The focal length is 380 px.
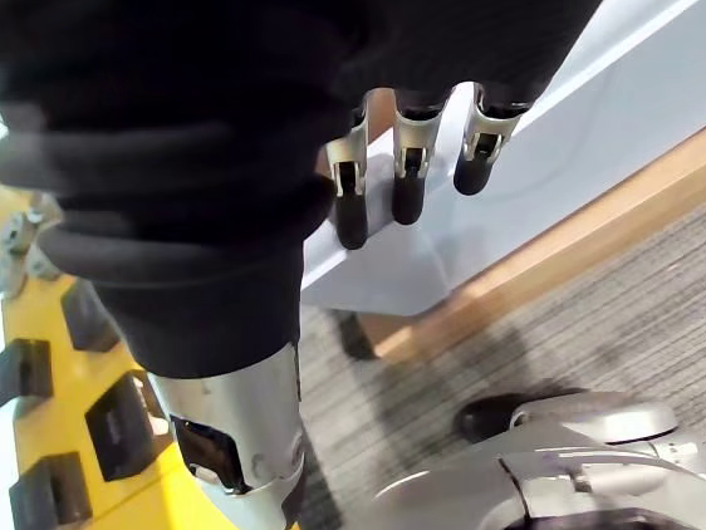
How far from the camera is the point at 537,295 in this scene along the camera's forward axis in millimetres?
549

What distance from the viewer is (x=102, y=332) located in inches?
21.75

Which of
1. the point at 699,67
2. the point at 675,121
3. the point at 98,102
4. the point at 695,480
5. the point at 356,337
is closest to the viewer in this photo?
the point at 98,102

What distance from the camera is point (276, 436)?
78mm

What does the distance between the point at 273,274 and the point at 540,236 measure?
0.448 metres

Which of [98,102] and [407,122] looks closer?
[98,102]

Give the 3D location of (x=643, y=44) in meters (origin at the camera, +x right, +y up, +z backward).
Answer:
(0.151, 0.114, -0.203)

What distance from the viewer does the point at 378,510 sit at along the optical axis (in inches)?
4.83

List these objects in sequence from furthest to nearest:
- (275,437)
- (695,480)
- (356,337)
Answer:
(356,337), (695,480), (275,437)

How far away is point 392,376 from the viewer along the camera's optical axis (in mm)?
609

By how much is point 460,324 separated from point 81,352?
0.583 m

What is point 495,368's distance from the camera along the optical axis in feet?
1.808

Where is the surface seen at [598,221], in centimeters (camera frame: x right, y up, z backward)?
(27.6, 4.8, -43.3)

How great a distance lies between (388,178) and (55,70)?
0.152 m

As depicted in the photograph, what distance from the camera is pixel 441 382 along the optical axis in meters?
0.576

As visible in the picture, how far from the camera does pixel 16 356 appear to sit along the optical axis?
24.30 inches

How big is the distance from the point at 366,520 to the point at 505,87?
0.129 m

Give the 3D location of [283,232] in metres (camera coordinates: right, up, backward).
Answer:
(-0.010, 0.005, -0.056)

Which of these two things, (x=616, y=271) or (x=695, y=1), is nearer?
(x=695, y=1)

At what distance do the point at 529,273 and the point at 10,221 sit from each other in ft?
3.112

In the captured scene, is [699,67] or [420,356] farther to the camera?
[420,356]

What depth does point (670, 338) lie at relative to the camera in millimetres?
481
